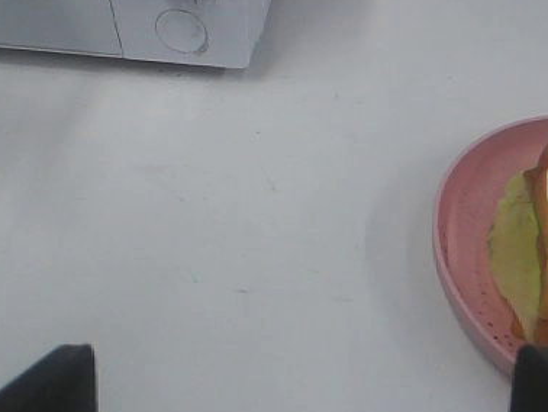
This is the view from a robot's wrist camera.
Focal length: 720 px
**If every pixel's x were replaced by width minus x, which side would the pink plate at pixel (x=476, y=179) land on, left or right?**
left

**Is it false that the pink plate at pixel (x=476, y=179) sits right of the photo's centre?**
no

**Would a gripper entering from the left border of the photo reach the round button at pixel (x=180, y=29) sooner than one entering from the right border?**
yes

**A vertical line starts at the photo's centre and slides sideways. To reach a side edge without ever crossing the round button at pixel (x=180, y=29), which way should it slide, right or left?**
right

